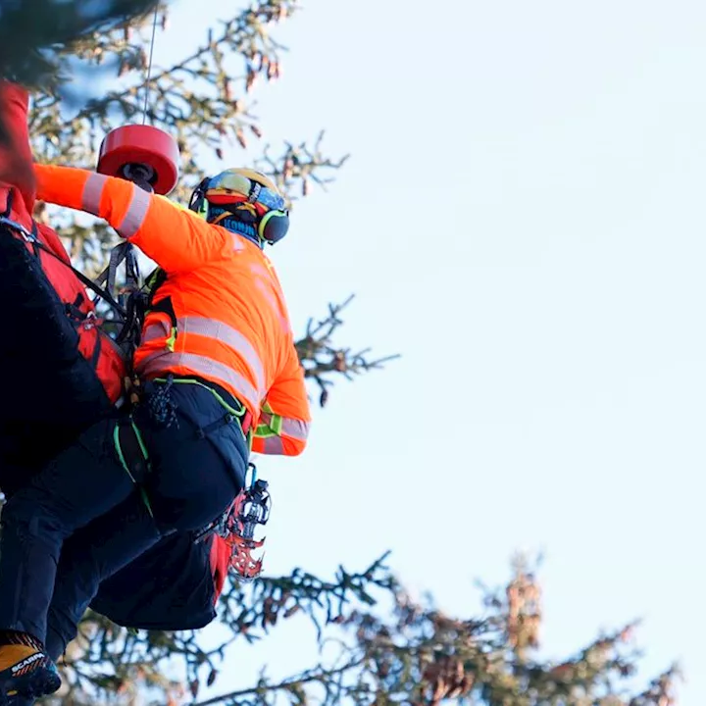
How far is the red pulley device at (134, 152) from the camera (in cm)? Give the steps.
Endpoints: (100, 146), (178, 175)
Physical span ≈ 31.4 cm
Span in the image = sqrt((178 - 100)^2 + (175 - 146)^2) = 83 px
Focal length ≈ 3600 px
Distance from the camera = focal length * physical span / span in the image = 3600 * 31.4 / 83 = 1361.9 cm
